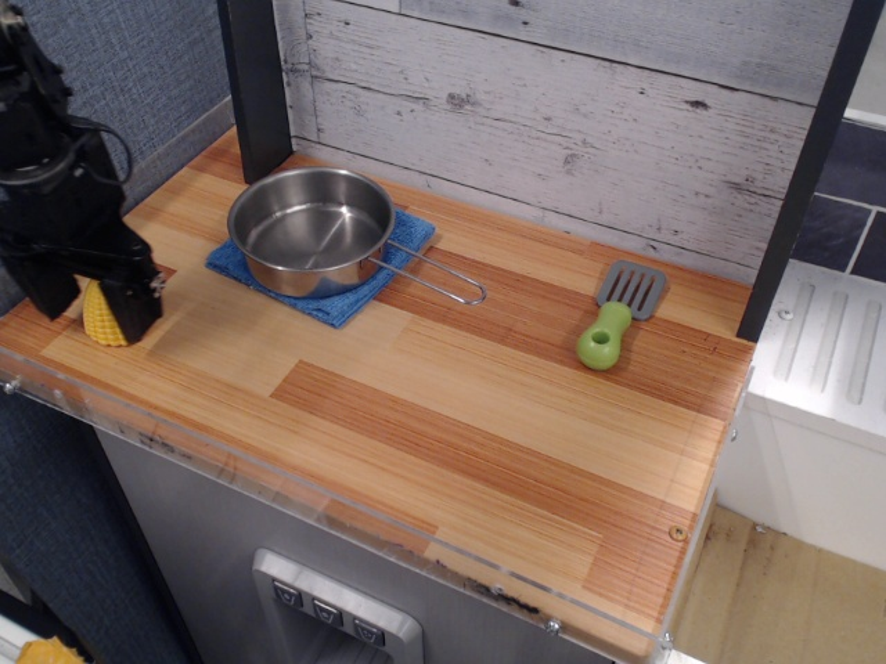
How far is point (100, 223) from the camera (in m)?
0.424
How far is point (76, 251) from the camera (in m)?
0.413
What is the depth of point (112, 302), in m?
0.428
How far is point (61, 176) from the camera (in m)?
0.395
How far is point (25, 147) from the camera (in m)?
0.375
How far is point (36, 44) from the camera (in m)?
0.367
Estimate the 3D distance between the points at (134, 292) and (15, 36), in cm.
13.3
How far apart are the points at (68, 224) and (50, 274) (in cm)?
6.6
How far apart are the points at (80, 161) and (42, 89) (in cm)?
4.9
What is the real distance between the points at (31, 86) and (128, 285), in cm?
10.1
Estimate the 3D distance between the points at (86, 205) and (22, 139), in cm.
5.0
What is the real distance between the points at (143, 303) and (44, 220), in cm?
6.8
